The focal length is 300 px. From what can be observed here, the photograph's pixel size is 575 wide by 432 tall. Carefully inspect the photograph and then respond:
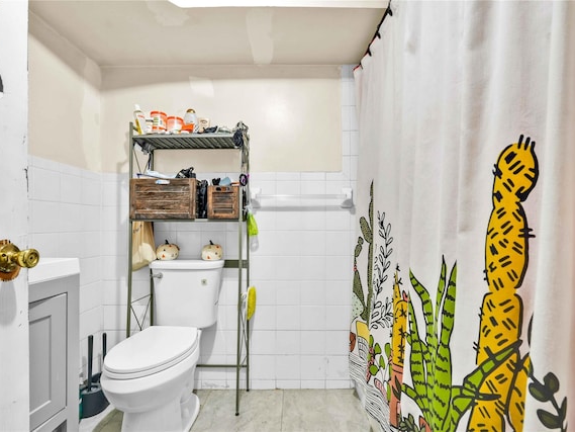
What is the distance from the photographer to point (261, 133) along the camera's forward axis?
1.96 meters

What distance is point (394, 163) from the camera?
1.19 meters

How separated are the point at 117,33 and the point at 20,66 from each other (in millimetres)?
1360

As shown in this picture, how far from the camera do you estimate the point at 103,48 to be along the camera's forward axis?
5.88ft

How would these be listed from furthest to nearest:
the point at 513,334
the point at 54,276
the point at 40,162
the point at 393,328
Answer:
the point at 40,162 → the point at 393,328 → the point at 54,276 → the point at 513,334

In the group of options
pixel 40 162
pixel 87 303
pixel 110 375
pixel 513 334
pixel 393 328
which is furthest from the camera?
pixel 87 303

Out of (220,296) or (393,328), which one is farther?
(220,296)

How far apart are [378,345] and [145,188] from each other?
4.85 ft

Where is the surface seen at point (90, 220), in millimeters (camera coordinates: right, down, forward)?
(-1225, 25, 1890)

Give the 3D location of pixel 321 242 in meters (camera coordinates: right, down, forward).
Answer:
(0.23, 0.17, 1.95)

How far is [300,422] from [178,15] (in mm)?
2206

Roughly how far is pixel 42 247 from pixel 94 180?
540 mm

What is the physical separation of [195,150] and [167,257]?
71 centimetres

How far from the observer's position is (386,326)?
49.4 inches

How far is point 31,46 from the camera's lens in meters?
1.50

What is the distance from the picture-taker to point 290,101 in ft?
6.42

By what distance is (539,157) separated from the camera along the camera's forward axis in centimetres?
51

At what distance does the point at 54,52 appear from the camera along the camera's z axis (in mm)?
1640

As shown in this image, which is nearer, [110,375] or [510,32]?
[510,32]

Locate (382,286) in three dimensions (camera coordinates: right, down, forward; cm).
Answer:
(42, 31, 129)

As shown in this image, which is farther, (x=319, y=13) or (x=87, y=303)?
(x=87, y=303)

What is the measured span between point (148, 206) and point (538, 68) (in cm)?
174

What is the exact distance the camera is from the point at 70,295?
874 millimetres
